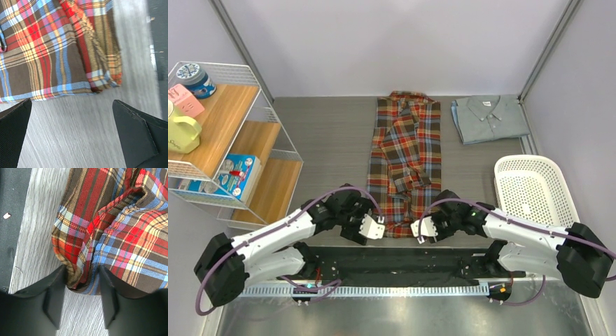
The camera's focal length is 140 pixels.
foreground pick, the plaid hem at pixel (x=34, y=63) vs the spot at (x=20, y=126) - The spot at (x=20, y=126).
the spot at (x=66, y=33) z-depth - 0.16 m.
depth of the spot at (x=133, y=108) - 0.12 m.
